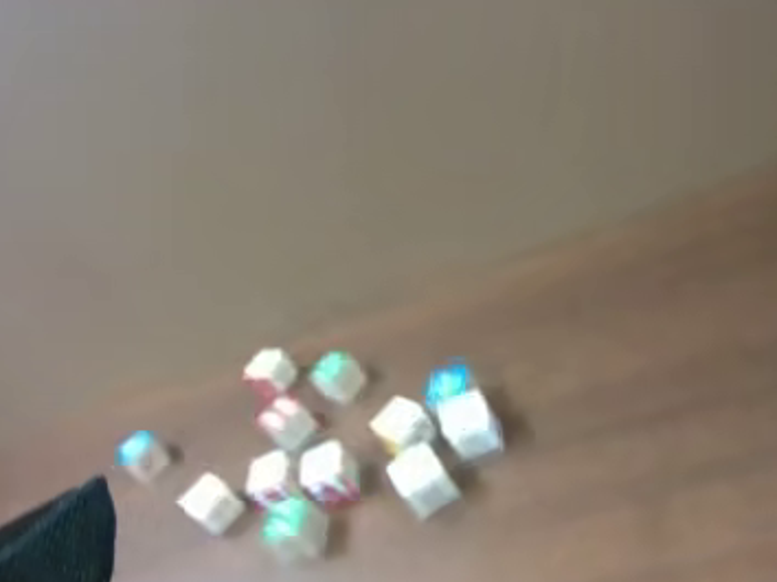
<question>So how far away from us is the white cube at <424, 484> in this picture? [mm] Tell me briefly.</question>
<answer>Depth: 453 millimeters.</answer>
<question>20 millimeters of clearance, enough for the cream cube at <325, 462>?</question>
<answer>No.</answer>
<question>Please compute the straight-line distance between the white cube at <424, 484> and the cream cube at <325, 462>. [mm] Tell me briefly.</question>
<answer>Close to 91 millimeters.</answer>
